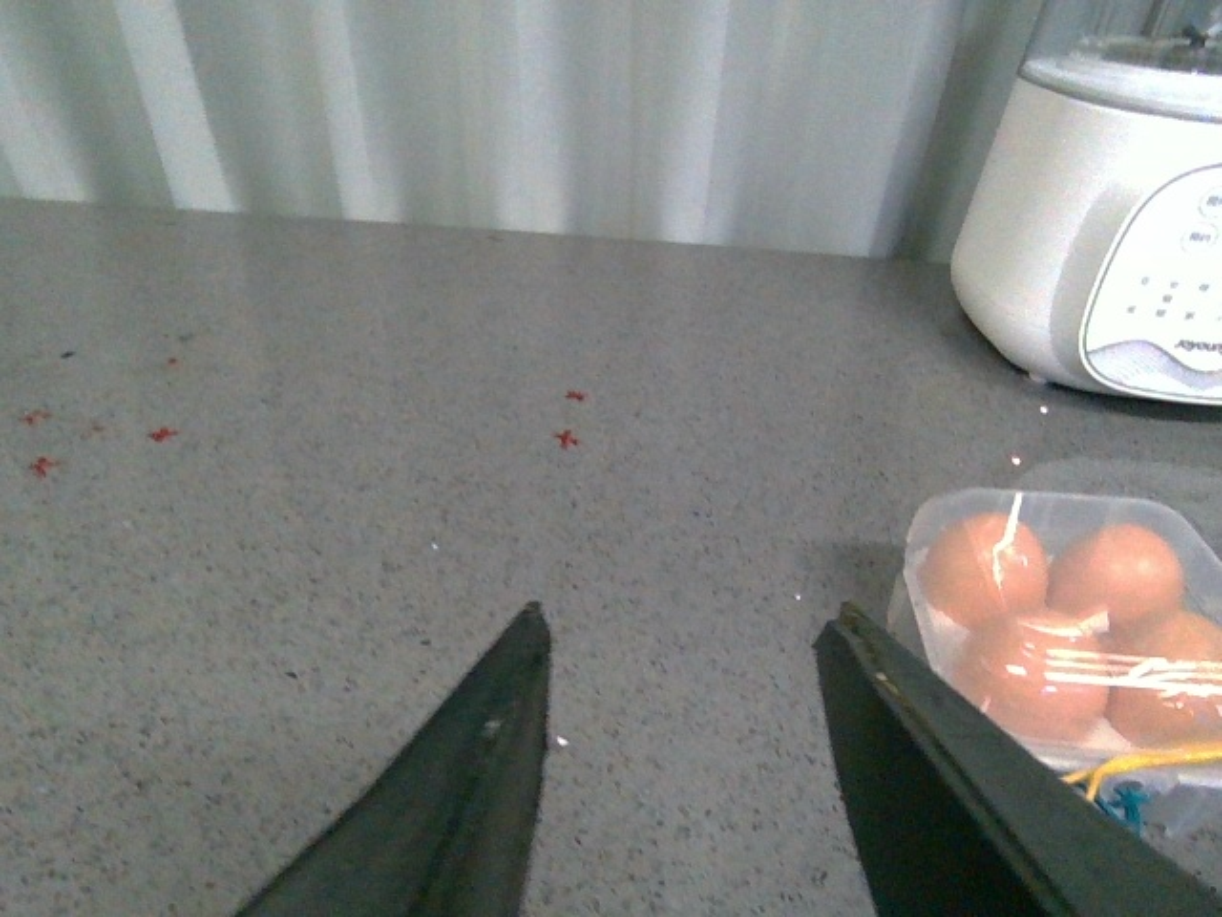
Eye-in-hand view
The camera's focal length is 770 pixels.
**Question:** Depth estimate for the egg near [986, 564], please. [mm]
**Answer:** approx. 258 millimeters

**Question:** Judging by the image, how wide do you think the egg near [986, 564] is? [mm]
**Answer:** approx. 43 millimeters

